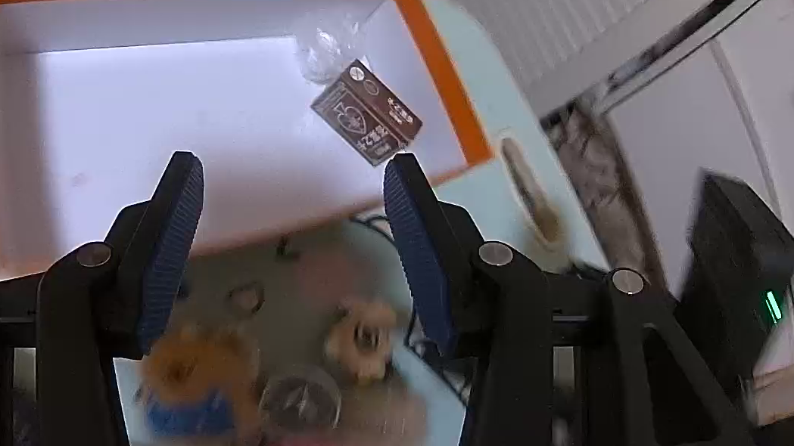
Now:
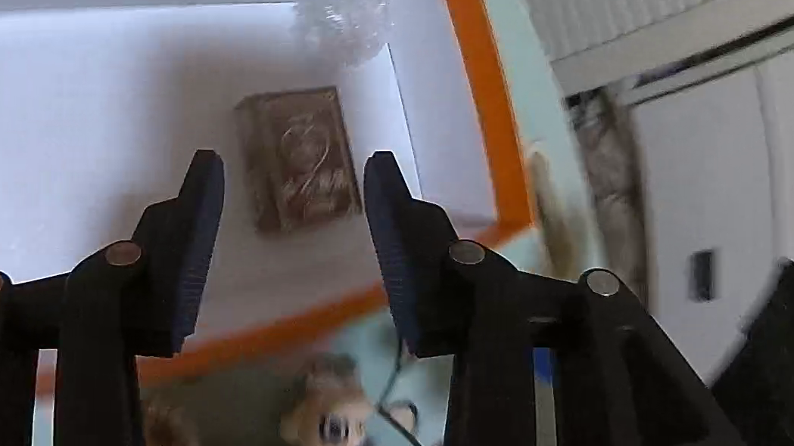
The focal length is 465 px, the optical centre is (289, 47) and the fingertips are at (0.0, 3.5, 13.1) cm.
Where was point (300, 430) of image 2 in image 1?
[339, 341]
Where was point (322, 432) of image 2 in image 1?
[357, 337]
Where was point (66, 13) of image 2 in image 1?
[131, 47]
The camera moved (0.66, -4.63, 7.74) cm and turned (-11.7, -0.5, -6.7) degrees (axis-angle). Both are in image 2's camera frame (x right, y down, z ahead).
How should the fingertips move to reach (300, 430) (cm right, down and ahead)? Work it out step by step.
Same point in image 1: (339, 341)
Lens distortion: too large to triangulate
Depth by eye ≈ 13.2 cm
Right of the camera ≈ 0.4 cm
Down from the camera ≈ 14.6 cm
Offset = (right, down, depth) - fingertips = (0.4, 14.6, 13.2) - (0.0, 3.5, 13.1) = (0.4, 11.1, 0.1) cm
Would the fingertips close on that exact spot? no
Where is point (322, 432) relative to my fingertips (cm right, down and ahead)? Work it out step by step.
Same point in image 1: (357, 337)
Lens distortion: too large to triangulate
Depth by eye ≈ 12.8 cm
Right of the camera ≈ 1.2 cm
Down from the camera ≈ 14.3 cm
Offset = (right, down, depth) - fingertips = (1.2, 14.3, 12.8) - (0.0, 3.5, 13.1) = (1.2, 10.8, -0.3) cm
Would the fingertips close on that exact spot? no
